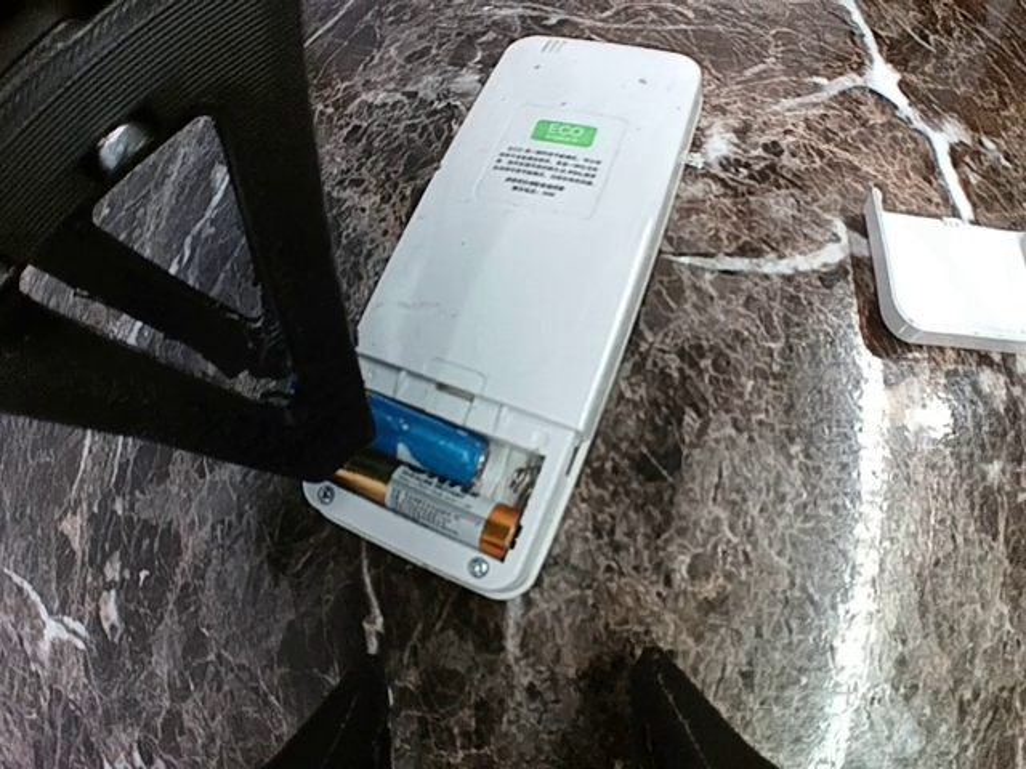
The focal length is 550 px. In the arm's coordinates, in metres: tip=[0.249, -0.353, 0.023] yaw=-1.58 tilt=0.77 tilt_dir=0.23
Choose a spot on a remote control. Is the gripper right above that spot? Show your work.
Remote control: at (529, 305)
Going straight down, the gripper lands at: (525, 666)
Offset right in the image ~ 0.005 m
Offset up in the image ~ 0.072 m
Image right, in the arm's axes = (cos(yaw), sin(yaw)) = (cos(-1.58), sin(-1.58)) = (-0.009, -1.000)
Image up, in the arm's axes = (-sin(yaw), cos(yaw)) = (1.000, -0.009)
Move = offset right * image right + offset up * image up = 0.005 * (-0.009, -1.000) + 0.072 * (1.000, -0.009) = (0.072, -0.006) m
Target = tip + move = (0.249, -0.353) + (0.072, -0.006) = (0.321, -0.359) m
Distance to move = sqrt(0.072**2 + (-0.006)**2) = 0.072 m
Lined up (within 0.02 m)? 0.072 >= 0.02, so no
